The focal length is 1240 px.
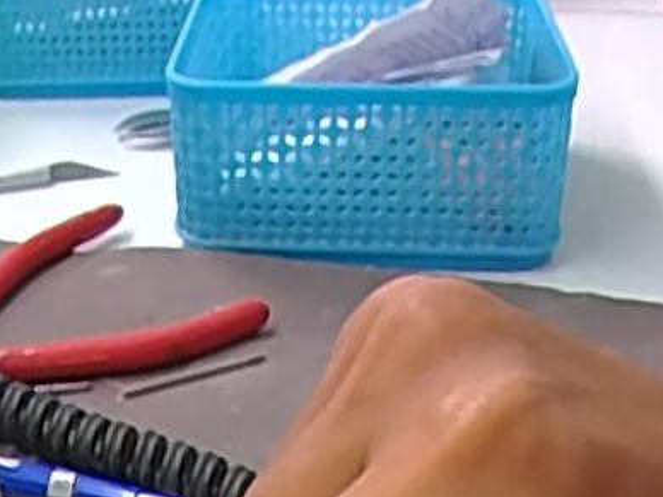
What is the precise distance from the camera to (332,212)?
1.314 ft

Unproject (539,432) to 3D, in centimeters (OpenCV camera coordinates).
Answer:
(2.7, 2.4, 16.3)

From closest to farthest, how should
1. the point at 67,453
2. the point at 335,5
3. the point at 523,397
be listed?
the point at 523,397 < the point at 67,453 < the point at 335,5

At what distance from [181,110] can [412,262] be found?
0.294 ft

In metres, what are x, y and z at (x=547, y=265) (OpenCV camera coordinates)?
(0.070, 0.005, 0.409)

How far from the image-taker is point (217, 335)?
356 millimetres

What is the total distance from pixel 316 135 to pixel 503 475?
0.24m

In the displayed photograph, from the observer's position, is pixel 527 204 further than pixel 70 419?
Yes

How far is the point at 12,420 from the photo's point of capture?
0.31 metres

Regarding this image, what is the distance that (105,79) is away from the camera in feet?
1.78

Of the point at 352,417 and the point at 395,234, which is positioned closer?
the point at 352,417

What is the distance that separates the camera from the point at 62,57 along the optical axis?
1.761 feet

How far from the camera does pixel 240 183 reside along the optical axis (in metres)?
0.40

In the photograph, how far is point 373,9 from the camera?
49.4 centimetres

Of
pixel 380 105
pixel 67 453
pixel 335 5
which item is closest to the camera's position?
pixel 67 453

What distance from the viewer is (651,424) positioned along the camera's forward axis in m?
0.19

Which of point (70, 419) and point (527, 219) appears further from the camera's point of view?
point (527, 219)

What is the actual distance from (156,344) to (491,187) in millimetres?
119

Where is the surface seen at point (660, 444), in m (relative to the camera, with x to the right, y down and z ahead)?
(0.047, 0.028, 0.182)

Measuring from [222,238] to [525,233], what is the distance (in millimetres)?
97

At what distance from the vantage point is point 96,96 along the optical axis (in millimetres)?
543

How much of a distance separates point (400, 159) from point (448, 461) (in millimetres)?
237

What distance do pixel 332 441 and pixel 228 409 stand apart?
0.503 feet
